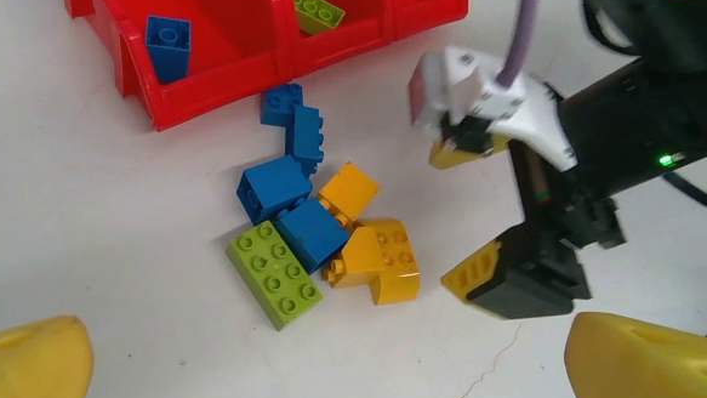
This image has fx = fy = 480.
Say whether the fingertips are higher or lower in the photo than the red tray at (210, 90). Lower
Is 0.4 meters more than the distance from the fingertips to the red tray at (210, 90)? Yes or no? Yes
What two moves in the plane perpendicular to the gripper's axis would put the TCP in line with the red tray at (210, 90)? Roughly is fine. 0.08 meters left and 0.03 meters down
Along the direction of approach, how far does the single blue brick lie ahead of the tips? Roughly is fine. 0.27 meters
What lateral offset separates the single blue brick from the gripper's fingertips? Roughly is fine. 0.11 meters left
